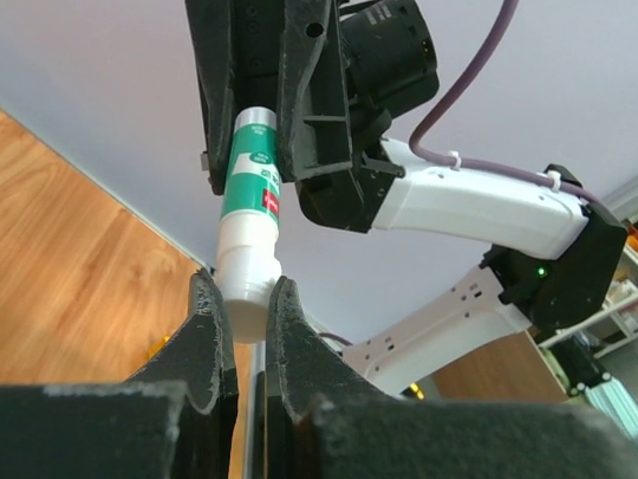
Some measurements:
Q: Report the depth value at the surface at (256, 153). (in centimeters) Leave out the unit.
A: 17.6
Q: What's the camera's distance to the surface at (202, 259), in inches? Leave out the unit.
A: 33.9
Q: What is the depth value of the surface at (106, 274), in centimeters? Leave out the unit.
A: 58.7
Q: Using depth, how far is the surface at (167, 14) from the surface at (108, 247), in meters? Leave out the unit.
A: 0.313
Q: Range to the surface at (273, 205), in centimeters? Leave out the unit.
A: 16.3
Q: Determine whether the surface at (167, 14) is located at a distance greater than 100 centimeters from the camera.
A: No
